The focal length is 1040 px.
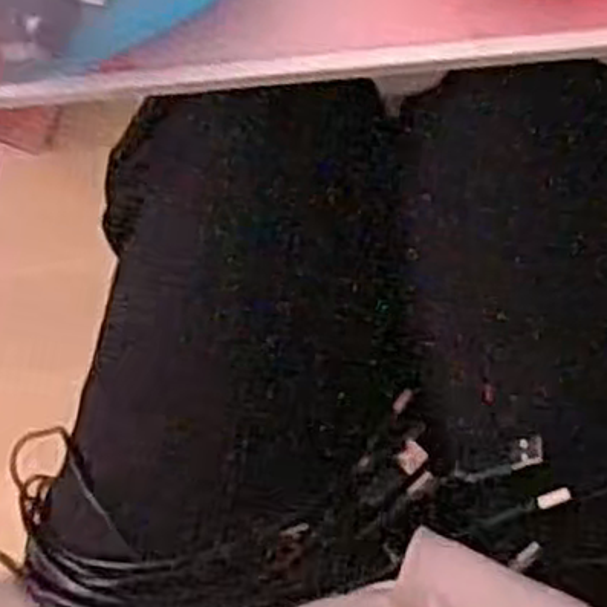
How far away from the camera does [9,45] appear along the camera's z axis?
38.4 cm

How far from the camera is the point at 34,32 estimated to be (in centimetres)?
38.5

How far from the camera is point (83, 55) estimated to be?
38.2 cm

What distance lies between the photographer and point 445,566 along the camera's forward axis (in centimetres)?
33.9

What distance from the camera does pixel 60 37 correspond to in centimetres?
38.4

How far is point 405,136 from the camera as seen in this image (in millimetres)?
455

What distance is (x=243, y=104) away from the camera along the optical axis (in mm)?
465
